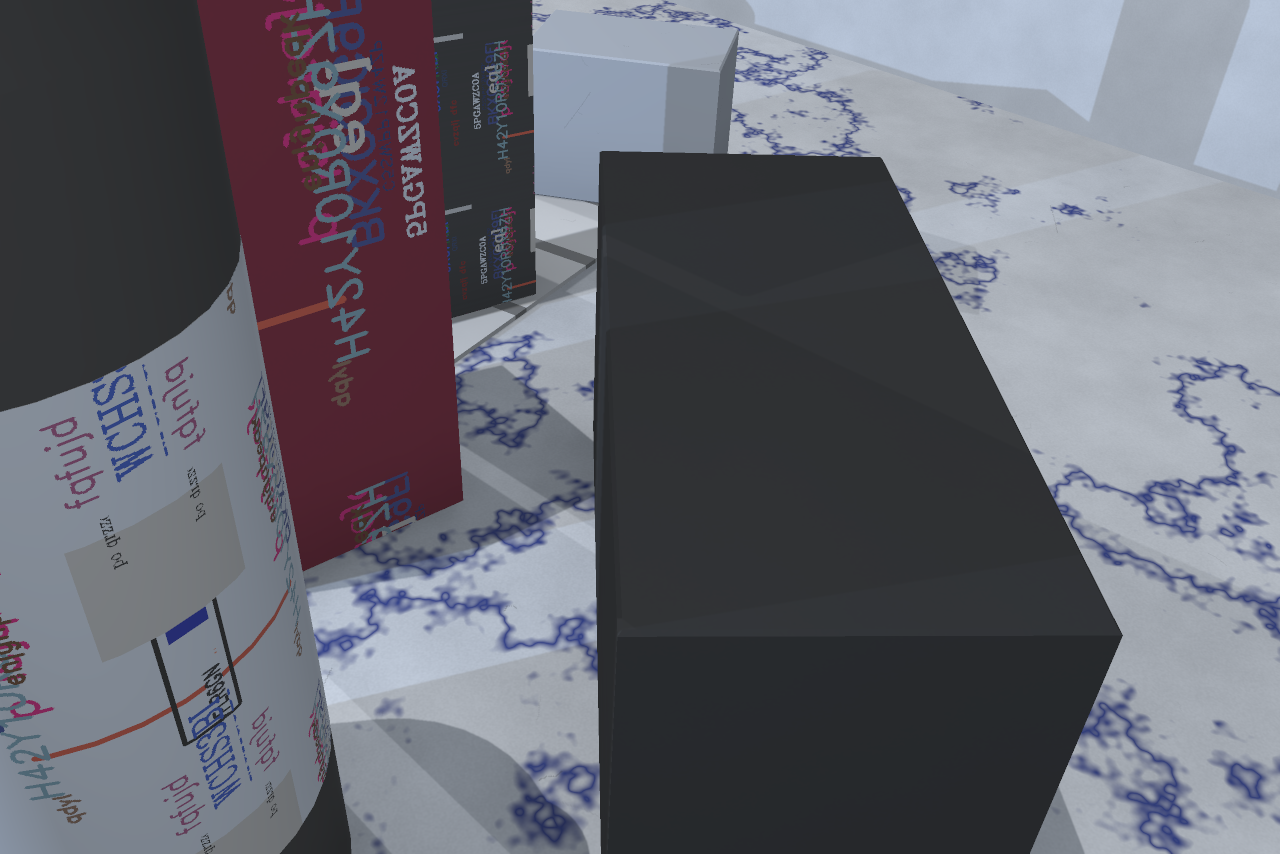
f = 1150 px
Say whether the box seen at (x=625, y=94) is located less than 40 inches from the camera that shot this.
yes
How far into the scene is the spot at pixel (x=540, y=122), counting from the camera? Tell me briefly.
Roughly 19.6 inches from the viewpoint.
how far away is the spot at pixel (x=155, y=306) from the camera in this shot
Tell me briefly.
5.7 inches from the camera.
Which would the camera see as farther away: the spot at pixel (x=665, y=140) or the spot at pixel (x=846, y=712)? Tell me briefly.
The spot at pixel (x=665, y=140), by depth.
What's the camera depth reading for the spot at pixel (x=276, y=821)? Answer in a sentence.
That's 8.1 inches.
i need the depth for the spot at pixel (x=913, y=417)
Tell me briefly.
Close to 9.0 inches.
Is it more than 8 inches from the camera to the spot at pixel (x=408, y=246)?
yes
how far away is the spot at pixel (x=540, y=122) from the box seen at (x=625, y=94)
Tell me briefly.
Approximately 1.6 inches.
